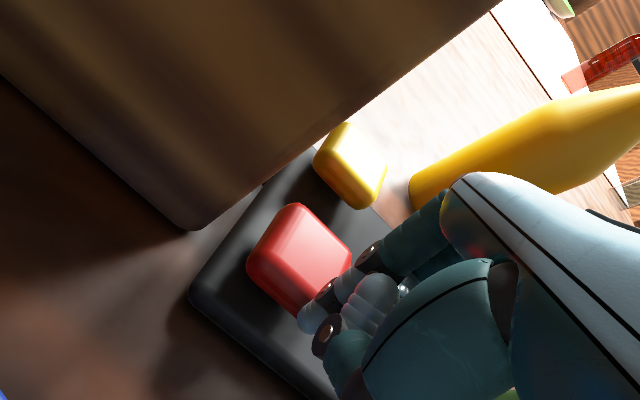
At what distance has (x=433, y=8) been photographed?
0.091 m

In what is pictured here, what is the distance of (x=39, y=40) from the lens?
5.47 inches

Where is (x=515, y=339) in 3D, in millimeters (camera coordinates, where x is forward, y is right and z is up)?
(67, 33, -23)

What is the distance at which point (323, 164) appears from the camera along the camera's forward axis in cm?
21.9

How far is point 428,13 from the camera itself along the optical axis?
9.2cm

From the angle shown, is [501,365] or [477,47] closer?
[501,365]

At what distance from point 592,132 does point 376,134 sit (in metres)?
0.155

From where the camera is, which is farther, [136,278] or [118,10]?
[136,278]

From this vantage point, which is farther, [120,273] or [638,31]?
[638,31]

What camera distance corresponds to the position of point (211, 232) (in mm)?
196

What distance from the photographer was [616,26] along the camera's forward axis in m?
2.686

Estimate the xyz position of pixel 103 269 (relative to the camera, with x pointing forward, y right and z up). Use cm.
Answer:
(15.7, -8.5, -2.7)

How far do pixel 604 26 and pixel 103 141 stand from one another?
3448 mm

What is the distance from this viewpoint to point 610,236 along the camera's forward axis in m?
0.067

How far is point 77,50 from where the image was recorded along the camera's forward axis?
0.445 feet

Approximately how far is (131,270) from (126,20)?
96 mm

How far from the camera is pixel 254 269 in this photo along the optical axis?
16.2cm

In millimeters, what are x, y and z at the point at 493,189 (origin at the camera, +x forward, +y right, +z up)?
(98, 43, 3)

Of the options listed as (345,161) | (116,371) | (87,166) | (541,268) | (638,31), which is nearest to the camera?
(541,268)

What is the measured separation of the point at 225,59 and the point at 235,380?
0.133 m

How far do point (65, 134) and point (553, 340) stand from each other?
186mm

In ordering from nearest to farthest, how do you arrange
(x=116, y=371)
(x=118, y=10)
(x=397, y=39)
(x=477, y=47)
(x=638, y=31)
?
(x=397, y=39) → (x=118, y=10) → (x=116, y=371) → (x=477, y=47) → (x=638, y=31)
